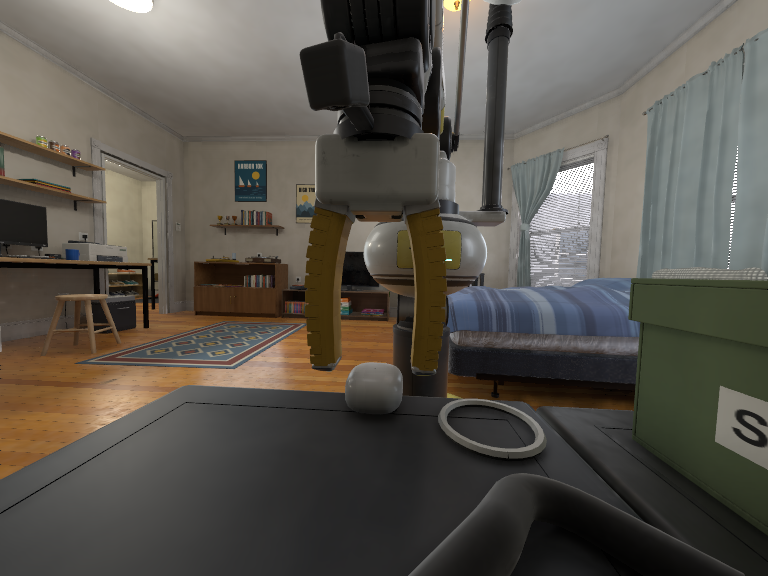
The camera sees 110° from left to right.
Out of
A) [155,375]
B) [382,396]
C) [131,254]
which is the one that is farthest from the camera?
[131,254]

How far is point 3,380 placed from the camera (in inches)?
63.00

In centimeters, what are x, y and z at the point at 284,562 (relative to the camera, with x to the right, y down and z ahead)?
(-3.6, 9.8, 9.7)

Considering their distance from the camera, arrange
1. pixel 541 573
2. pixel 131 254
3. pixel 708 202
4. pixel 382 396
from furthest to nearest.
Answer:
pixel 131 254 → pixel 708 202 → pixel 382 396 → pixel 541 573

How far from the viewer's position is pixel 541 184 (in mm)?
3608

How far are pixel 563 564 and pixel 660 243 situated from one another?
3.38 m

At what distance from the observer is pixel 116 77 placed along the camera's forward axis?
2.98 meters

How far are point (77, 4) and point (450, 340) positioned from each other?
3.89 m

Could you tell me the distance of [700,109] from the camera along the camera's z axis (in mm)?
2107

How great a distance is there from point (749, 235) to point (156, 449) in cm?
305.1

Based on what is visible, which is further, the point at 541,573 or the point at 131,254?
the point at 131,254

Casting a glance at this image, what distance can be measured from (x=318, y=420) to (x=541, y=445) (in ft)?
0.47

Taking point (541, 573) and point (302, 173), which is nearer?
point (541, 573)

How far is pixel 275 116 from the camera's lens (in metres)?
3.66

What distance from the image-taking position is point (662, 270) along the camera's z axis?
7.039ft

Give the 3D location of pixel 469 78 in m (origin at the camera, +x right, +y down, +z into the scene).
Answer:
(0.910, -2.231, 2.869)

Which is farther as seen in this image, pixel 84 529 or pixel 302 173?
pixel 302 173

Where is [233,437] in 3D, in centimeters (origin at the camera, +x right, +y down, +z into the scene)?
(-9.4, 9.3, 16.8)

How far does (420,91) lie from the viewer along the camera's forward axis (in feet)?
0.63

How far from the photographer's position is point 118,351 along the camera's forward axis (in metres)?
2.19

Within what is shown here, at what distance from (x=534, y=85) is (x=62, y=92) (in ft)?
16.33

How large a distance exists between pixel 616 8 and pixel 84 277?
5.63m

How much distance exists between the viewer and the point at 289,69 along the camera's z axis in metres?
2.80
